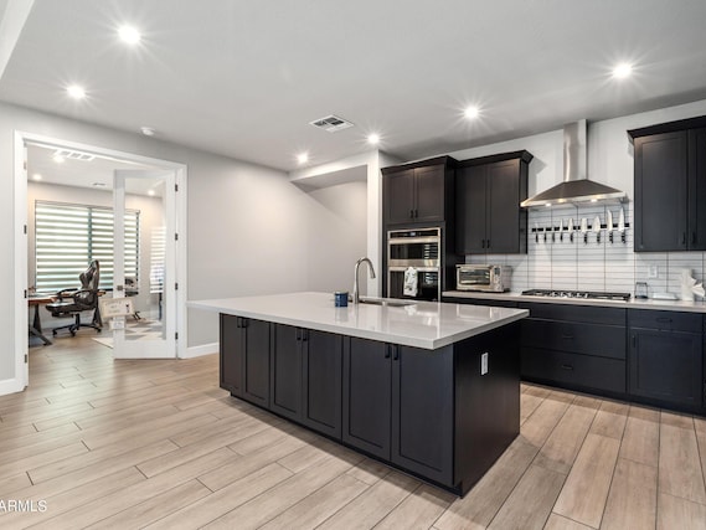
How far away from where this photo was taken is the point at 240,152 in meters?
5.02

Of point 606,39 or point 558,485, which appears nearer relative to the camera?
point 558,485

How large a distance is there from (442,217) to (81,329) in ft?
21.1

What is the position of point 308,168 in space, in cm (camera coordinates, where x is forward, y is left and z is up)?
(575, 67, 145)

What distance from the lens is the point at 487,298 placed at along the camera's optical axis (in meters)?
3.97

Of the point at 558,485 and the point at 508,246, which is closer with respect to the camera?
the point at 558,485

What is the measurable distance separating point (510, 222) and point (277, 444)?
10.6 feet

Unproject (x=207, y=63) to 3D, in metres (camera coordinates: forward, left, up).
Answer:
(2.79, 1.05, 1.45)

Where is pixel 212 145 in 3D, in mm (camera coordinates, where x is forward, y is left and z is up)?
(4767, 1732, 1472)

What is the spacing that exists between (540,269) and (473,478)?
2.84 metres

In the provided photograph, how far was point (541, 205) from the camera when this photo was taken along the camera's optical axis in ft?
12.7

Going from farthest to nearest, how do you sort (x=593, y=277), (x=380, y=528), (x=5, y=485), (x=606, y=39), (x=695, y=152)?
(x=593, y=277), (x=695, y=152), (x=606, y=39), (x=5, y=485), (x=380, y=528)

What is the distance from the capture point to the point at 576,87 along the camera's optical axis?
312cm

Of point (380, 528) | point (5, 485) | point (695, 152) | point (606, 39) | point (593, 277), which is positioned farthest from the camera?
point (593, 277)

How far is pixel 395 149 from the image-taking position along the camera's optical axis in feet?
16.1

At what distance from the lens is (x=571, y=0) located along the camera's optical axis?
209 cm

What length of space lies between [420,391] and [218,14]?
2.41 meters

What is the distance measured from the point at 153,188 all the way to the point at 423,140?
3399 millimetres

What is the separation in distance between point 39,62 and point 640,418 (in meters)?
5.20

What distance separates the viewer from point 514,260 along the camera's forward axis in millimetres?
4448

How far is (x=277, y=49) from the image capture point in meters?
2.59

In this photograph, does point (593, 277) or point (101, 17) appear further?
point (593, 277)

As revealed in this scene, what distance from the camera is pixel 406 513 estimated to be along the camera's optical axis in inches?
72.1
